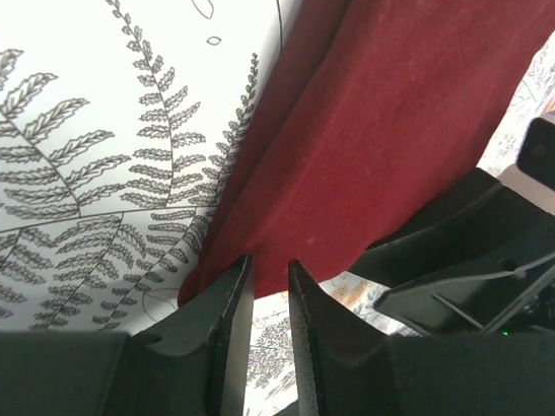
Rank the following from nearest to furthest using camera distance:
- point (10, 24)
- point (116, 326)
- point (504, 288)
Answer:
point (10, 24), point (116, 326), point (504, 288)

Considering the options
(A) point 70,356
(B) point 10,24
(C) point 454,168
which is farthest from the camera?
(C) point 454,168

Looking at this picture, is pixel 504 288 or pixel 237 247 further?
pixel 504 288

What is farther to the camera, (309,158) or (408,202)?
(408,202)

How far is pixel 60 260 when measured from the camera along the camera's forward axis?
0.10 m

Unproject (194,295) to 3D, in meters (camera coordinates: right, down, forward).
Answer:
(-0.030, 0.031, 0.141)

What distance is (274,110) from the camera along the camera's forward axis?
12.6cm

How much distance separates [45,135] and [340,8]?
0.09 meters

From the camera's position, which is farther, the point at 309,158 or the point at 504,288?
the point at 504,288

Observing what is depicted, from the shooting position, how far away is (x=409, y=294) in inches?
8.38

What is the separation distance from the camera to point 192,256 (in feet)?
0.44

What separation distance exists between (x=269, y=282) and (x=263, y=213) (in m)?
0.05

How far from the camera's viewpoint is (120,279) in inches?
4.52

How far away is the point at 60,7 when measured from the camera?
71 mm

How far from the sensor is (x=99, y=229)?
3.98 inches

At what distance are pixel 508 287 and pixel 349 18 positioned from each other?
188mm

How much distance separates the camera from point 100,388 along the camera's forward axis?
3.0cm

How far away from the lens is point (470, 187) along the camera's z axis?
0.882 feet

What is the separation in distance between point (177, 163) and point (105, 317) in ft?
0.17

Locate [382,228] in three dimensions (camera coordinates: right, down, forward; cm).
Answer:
(6.1, 1.2, 23.4)

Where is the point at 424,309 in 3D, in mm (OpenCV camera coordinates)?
(84, 58, 227)

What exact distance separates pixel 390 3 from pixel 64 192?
0.11 m

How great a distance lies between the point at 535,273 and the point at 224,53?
21.8 centimetres
